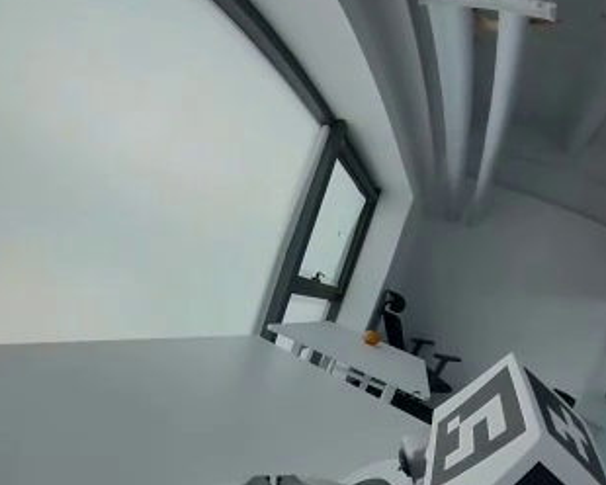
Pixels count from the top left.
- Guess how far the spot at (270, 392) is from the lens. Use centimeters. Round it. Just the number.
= 44
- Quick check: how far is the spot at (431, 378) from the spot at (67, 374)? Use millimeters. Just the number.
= 2512
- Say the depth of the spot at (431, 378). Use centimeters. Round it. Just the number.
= 216
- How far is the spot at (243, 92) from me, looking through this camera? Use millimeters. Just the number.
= 1046
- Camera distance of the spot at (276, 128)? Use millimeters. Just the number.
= 1244
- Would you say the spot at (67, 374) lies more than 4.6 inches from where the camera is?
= Yes
